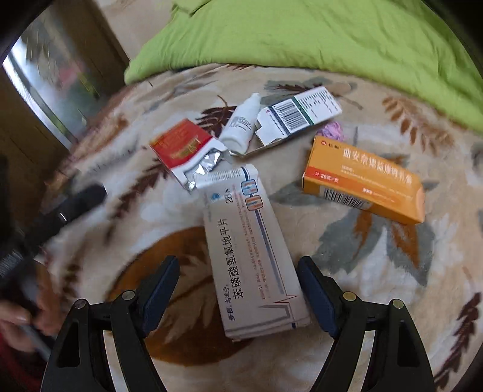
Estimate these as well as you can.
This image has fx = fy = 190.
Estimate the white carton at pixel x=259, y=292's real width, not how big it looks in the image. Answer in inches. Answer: Edge to edge, the white carton at pixel x=259, y=292 spans 1.9 inches.
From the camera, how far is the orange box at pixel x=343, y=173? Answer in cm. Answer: From the lens, the orange box at pixel x=343, y=173 is about 11.7 centimeters away.
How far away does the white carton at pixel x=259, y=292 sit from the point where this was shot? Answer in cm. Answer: In camera coordinates, the white carton at pixel x=259, y=292 has a depth of 9.9 centimeters.
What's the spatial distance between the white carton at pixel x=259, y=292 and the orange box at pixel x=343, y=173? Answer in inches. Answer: The vector from the white carton at pixel x=259, y=292 to the orange box at pixel x=343, y=173 has a length of 3.9 inches.
